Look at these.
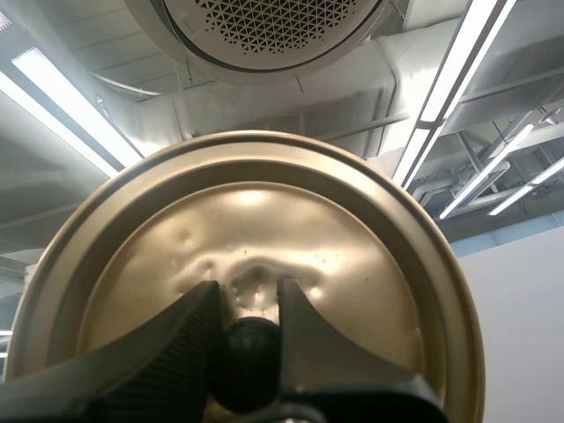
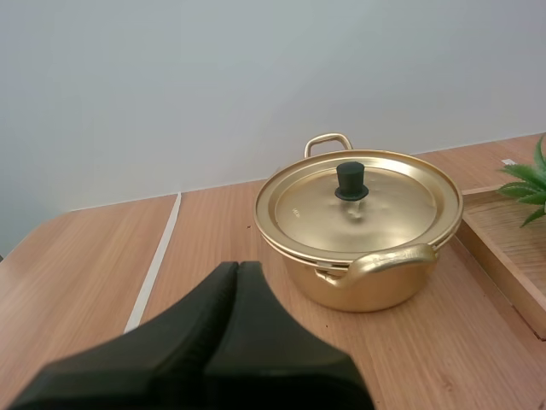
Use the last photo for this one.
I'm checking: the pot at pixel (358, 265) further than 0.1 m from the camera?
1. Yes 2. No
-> 1. Yes
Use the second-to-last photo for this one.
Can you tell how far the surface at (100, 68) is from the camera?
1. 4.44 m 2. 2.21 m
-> 2. 2.21 m
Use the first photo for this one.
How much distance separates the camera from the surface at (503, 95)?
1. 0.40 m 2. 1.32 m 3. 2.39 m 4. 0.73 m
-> 3. 2.39 m
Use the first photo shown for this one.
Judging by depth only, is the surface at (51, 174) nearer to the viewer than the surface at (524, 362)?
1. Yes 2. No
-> 2. No
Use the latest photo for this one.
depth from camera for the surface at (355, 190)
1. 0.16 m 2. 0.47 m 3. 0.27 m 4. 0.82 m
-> 3. 0.27 m
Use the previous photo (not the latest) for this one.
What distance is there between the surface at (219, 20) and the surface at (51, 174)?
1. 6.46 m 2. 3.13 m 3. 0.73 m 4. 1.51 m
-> 4. 1.51 m
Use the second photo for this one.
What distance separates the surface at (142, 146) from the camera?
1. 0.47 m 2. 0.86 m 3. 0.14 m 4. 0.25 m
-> 1. 0.47 m
